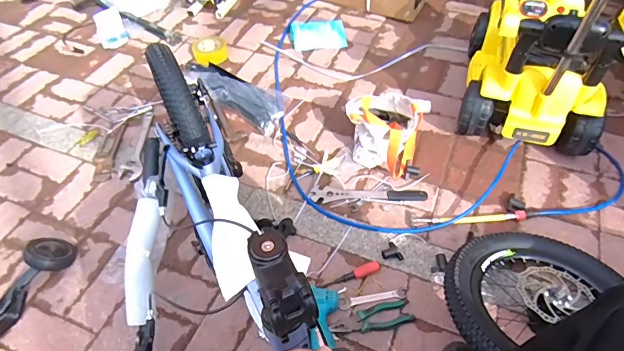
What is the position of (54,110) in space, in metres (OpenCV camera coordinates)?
(-0.895, -0.225, 1.430)

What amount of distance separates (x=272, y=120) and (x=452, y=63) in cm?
73.9

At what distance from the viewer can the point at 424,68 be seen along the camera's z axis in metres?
1.518

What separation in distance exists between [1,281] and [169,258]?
0.409 meters

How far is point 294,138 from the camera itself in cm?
129.9

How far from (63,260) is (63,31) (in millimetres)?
1234

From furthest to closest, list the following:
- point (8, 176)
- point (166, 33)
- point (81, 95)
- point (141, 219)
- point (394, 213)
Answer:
point (166, 33) > point (81, 95) > point (8, 176) > point (394, 213) > point (141, 219)

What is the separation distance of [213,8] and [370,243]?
134.4 centimetres

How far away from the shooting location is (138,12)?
1.872m

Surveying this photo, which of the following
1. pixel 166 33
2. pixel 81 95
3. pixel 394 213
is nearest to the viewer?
pixel 394 213

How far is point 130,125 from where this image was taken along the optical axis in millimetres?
1355

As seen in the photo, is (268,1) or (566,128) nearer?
(566,128)

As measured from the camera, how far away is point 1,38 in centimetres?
177.1

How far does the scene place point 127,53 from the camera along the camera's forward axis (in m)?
1.626

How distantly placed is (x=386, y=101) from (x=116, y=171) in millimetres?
828

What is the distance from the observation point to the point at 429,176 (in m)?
1.178

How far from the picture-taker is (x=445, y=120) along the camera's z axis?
133.4 centimetres

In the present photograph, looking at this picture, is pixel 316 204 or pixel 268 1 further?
pixel 268 1

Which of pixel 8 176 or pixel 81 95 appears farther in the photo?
pixel 81 95

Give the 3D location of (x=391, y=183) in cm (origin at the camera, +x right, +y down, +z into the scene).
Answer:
(22.6, 2.3, 116.4)

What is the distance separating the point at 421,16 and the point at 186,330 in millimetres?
1545

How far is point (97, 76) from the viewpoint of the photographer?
5.070ft

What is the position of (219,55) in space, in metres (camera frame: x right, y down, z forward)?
(-0.358, -0.463, 1.590)
